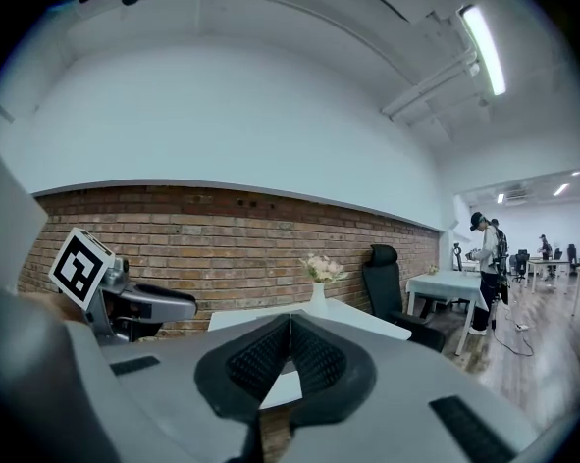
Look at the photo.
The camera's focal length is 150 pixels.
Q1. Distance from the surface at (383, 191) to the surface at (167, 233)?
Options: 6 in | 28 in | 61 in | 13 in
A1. 61 in

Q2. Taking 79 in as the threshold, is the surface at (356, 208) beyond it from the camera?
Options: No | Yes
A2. No

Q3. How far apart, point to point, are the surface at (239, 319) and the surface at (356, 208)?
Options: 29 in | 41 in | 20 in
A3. 41 in

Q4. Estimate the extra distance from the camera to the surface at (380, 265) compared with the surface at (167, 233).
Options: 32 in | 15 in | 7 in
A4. 15 in

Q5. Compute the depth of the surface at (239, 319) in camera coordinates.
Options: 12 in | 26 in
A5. 26 in

